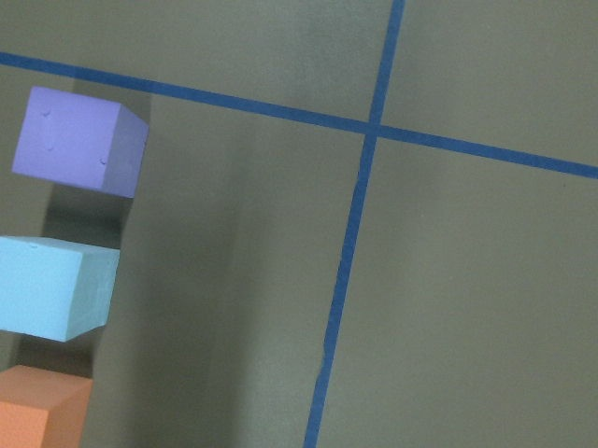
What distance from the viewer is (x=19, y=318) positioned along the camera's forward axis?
0.26 meters

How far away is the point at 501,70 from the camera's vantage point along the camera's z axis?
35.8 cm

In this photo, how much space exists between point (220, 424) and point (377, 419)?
0.405ft

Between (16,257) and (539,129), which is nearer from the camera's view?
(16,257)

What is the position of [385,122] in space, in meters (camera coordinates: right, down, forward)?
(0.071, -0.082, 0.353)

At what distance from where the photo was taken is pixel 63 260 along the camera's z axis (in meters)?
0.27

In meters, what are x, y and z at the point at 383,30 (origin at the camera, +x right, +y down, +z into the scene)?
(0.070, -0.159, 0.356)

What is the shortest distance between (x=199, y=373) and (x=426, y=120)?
0.898 ft

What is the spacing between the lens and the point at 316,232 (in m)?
0.35

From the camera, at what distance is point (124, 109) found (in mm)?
295

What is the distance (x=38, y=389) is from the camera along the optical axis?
297mm

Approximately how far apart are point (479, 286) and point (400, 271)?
0.217ft

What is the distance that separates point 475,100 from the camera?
356mm

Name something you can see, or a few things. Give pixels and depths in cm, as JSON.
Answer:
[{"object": "blue block", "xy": [56, 287], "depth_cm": 26.7}]

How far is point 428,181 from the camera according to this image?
352 mm

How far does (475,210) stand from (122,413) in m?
0.32

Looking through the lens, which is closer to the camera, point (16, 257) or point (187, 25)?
point (16, 257)
